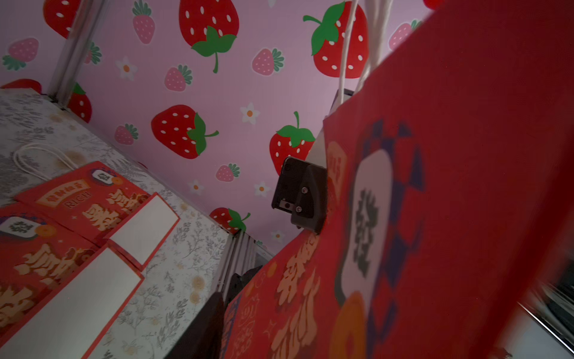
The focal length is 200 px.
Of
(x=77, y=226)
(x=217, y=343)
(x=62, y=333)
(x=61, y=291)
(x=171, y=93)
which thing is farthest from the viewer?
(x=171, y=93)

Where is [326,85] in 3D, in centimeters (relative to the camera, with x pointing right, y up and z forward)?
(13.8, 27.8, 59.0)

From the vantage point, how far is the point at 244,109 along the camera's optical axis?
626 millimetres

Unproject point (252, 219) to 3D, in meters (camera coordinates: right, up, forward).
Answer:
(-0.108, -0.121, 0.782)

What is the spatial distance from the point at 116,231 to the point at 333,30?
70.7 cm

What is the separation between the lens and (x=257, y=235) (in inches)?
32.02

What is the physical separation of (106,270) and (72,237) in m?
0.095

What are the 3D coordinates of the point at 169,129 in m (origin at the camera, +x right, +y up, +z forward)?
(-0.364, 0.174, 0.657)

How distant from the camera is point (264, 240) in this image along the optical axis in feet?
2.691

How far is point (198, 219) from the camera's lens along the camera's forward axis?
685 mm

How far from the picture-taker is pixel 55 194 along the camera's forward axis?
16.73 inches

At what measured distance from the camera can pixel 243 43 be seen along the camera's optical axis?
560mm

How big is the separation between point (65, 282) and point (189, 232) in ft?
0.966

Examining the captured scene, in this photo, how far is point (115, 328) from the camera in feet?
1.189

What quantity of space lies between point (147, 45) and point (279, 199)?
2.014 ft

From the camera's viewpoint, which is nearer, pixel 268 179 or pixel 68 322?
pixel 68 322

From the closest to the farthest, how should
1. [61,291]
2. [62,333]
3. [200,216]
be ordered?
[62,333] < [61,291] < [200,216]

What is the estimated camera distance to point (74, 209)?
0.433 metres

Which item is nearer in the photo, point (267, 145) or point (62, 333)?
point (62, 333)

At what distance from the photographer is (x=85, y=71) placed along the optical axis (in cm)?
60.0

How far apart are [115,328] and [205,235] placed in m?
0.313

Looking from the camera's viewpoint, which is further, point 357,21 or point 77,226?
point 357,21

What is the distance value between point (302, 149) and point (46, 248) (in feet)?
2.037
